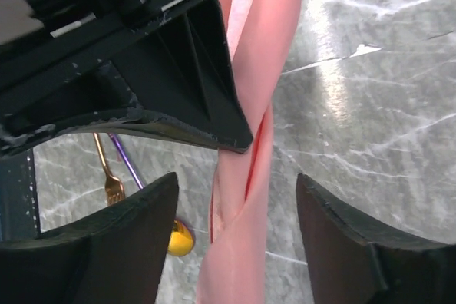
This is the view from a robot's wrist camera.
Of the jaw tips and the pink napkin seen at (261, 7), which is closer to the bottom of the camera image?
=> The jaw tips are closer to the bottom edge than the pink napkin seen at (261, 7).
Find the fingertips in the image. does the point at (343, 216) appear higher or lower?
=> The point at (343, 216) is lower in the image.
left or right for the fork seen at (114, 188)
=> Left!
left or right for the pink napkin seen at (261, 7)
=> Right!
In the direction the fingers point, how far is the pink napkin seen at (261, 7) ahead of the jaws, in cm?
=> 8.9 centimeters more.
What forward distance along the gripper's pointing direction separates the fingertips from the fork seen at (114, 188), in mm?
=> Roughly 102 millimeters.
